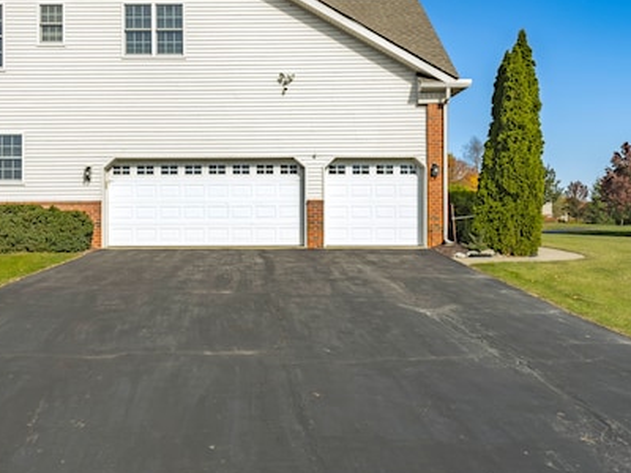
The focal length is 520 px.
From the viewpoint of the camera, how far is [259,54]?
596 inches

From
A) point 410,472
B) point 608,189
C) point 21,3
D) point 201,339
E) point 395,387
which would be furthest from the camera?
point 608,189

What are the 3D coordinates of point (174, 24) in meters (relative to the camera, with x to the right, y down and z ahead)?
(-4.21, -6.32, 14.82)

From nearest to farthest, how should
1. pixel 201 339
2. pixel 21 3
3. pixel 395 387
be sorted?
pixel 395 387, pixel 201 339, pixel 21 3

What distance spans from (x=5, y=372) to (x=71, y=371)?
0.65 m

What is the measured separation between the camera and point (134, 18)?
14700 millimetres

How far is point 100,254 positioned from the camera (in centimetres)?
1325

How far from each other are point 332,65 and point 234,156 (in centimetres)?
396

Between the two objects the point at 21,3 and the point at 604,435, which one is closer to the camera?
the point at 604,435

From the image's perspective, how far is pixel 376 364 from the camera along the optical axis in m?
5.54

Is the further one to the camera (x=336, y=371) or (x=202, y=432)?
(x=336, y=371)

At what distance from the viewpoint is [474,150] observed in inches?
2998

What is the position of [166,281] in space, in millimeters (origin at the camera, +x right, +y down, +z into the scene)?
(-2884, 863, 9678)

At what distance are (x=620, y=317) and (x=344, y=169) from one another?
8.90m

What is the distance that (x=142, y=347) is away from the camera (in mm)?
5769

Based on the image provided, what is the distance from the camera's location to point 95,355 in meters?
5.44

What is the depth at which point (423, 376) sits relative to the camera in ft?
17.3

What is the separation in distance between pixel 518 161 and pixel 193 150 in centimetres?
881

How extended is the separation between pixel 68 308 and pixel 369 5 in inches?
640

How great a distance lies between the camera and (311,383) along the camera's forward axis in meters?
4.92

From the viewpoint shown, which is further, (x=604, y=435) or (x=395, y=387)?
(x=395, y=387)

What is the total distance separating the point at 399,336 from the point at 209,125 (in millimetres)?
10342

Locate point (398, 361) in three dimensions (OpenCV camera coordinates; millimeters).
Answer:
(860, 1336, 5691)
